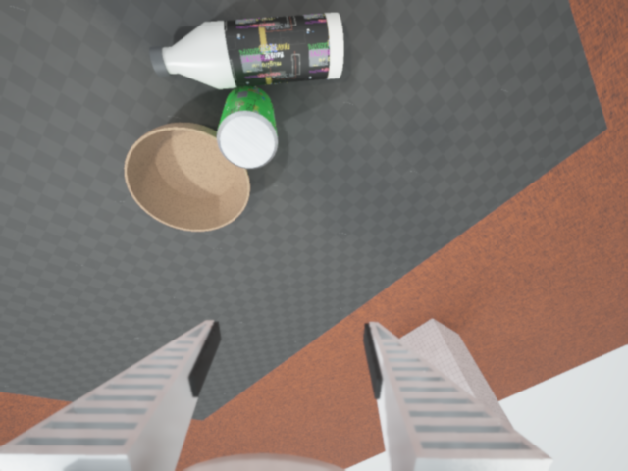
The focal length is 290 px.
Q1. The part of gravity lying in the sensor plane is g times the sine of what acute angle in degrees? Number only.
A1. 40

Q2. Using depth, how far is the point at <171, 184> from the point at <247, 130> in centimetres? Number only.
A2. 22

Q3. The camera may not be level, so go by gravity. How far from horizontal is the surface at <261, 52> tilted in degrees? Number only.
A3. 8

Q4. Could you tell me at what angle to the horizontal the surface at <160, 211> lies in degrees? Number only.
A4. 82

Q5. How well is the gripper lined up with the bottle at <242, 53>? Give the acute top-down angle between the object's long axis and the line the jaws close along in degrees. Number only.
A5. 3

